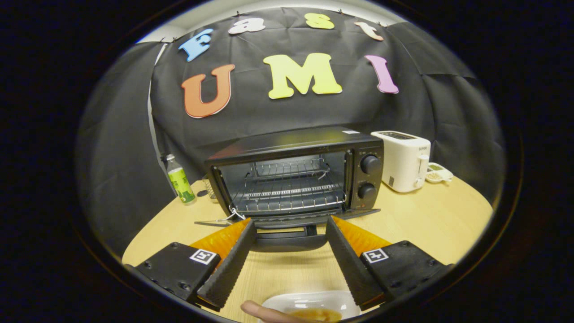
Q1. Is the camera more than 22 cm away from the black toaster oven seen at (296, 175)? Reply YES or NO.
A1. YES

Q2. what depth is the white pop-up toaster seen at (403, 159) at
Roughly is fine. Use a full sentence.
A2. The estimated depth of the white pop-up toaster seen at (403, 159) from the camera is 29 cm.

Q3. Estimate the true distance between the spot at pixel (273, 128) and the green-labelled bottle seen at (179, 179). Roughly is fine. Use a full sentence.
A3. The spot at pixel (273, 128) and the green-labelled bottle seen at (179, 179) sit about 44 cm from each other.

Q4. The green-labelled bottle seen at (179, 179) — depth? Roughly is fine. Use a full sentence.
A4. The green-labelled bottle seen at (179, 179) sits 39 cm from the camera.

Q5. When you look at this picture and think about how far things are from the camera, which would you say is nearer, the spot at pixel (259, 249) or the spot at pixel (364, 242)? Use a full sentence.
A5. Weighing the spot at pixel (259, 249) against the spot at pixel (364, 242) for camera distance, the nearer is the spot at pixel (364, 242).

